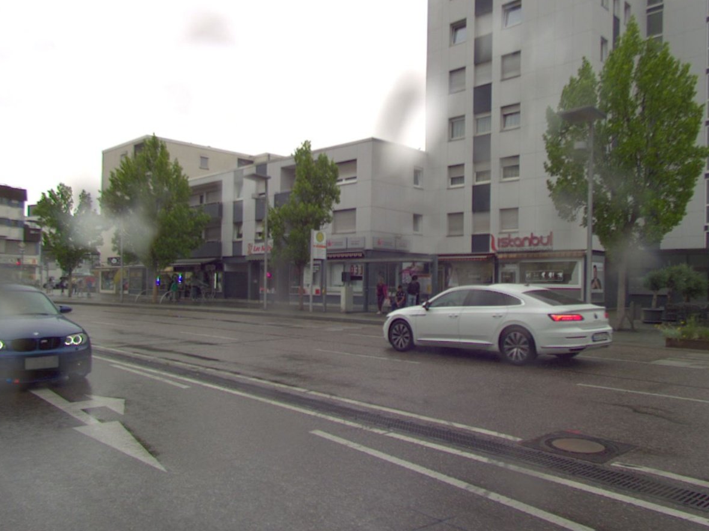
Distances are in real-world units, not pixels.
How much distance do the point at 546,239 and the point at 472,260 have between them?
4.05m

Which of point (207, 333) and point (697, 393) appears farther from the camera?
point (207, 333)

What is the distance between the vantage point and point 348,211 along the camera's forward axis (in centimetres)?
3458

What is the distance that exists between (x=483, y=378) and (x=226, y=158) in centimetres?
5536

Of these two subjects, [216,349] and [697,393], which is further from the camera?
[216,349]

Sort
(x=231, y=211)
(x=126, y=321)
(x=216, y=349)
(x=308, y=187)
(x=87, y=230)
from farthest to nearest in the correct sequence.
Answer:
(x=87, y=230)
(x=231, y=211)
(x=308, y=187)
(x=126, y=321)
(x=216, y=349)

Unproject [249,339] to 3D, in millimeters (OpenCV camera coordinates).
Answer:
(-2761, 1892, 15723)

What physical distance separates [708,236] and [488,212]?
1155 cm

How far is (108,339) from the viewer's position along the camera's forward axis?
15501mm

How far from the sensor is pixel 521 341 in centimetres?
1063

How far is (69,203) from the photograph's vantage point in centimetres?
5098

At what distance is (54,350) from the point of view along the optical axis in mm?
8611

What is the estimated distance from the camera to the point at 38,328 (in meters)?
8.61

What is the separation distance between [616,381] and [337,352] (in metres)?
5.63

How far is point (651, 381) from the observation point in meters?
8.98

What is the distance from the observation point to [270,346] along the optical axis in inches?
551

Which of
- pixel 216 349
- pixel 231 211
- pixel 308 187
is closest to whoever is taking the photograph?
pixel 216 349

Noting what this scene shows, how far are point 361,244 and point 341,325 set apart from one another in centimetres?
1279

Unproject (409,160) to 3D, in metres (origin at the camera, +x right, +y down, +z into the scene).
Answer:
(3.24, -6.02, 35.59)

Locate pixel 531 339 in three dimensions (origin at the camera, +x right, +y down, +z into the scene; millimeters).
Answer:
(3054, 1246, 10419)

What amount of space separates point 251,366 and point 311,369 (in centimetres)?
119

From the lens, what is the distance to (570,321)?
9.92 meters

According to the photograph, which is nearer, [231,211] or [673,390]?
[673,390]
